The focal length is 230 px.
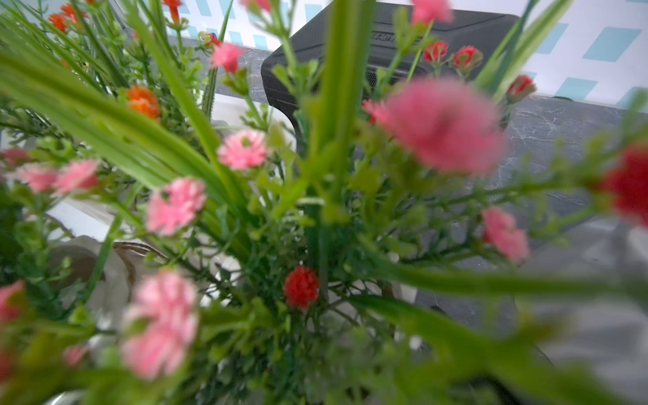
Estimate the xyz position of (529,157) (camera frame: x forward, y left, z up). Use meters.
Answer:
(0.212, -0.198, 0.035)

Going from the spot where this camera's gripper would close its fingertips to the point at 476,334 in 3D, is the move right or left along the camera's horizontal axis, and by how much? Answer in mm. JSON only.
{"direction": "right", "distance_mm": 36}

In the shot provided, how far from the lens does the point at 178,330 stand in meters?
0.047

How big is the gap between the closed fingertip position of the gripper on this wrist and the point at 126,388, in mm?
65

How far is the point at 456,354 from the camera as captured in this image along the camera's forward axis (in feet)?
0.169

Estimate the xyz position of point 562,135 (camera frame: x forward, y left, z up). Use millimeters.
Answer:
(229, -246, 58)

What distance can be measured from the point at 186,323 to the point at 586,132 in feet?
1.178

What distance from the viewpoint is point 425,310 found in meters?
0.063

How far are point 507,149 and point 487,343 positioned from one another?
24.6cm

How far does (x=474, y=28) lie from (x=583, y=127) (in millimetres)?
147

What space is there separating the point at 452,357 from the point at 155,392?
63 mm

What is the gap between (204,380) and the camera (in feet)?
0.222

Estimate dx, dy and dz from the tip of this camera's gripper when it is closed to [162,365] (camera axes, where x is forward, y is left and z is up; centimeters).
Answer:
(-4.9, 3.3, 1.8)

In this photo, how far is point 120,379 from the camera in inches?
1.77

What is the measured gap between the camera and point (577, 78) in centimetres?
27.7

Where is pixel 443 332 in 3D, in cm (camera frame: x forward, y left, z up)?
(5.6, -3.1, -3.1)

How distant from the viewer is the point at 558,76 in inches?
11.18

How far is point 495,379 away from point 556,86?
0.390m

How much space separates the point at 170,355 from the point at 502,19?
0.360m

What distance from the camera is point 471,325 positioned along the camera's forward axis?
150 millimetres

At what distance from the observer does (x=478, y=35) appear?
0.740 ft
